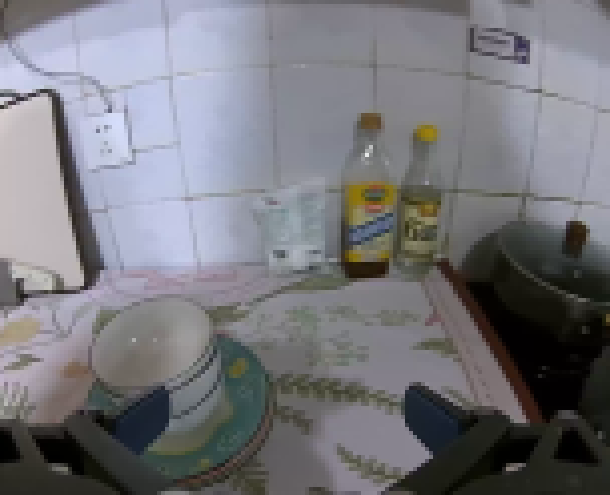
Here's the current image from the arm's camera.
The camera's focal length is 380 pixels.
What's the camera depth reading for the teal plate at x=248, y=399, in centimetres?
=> 37.1 cm
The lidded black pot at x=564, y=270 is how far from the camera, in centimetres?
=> 45.7 cm
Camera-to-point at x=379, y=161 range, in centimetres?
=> 56.2 cm
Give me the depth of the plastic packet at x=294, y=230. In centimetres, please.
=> 61.3 cm
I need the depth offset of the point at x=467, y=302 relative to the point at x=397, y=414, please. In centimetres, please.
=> 18.3 cm
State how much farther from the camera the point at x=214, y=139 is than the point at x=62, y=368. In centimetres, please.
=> 13.4 cm
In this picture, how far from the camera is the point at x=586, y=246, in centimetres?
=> 48.9 cm
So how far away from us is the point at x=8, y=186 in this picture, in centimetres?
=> 53.3 cm
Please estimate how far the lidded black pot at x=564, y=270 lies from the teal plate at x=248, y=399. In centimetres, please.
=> 45.9 cm
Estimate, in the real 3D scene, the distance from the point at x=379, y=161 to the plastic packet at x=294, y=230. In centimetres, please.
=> 17.3 cm
